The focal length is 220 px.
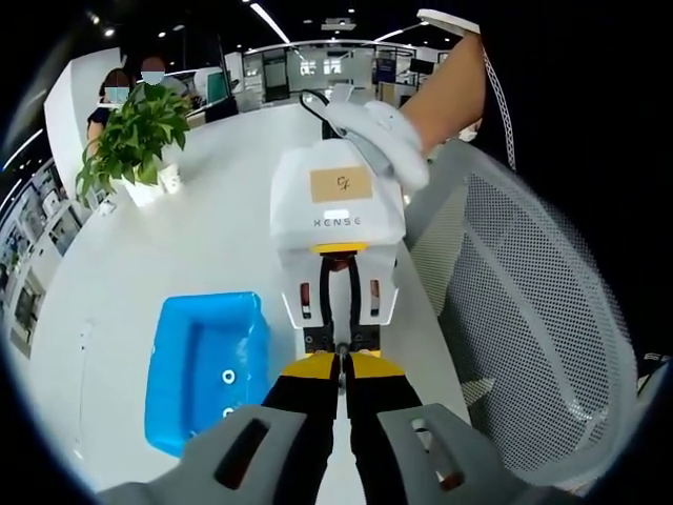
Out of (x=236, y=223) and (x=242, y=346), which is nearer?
(x=242, y=346)

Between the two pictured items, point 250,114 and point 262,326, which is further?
point 250,114

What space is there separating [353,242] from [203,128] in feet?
5.186

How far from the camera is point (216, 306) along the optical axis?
0.202m

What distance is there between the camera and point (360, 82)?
3.916 m

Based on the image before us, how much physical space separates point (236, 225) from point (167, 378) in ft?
0.881

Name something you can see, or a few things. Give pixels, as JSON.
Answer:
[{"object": "tweezers", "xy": [339, 372]}, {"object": "grey mesh chair", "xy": [526, 317]}]

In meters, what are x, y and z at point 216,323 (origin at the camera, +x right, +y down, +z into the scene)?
(-0.143, 0.082, 0.220)

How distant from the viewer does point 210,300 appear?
194 mm

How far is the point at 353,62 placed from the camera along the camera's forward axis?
3573mm

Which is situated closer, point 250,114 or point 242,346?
point 242,346

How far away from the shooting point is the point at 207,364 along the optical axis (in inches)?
7.43

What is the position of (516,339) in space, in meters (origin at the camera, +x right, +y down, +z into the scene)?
(0.181, 0.088, 0.159)

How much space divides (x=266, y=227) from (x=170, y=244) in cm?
19.8

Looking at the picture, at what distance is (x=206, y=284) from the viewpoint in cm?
26.6

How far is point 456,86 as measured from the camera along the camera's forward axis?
177 millimetres

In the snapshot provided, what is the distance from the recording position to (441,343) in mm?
207

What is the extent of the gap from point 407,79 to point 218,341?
18.177 feet
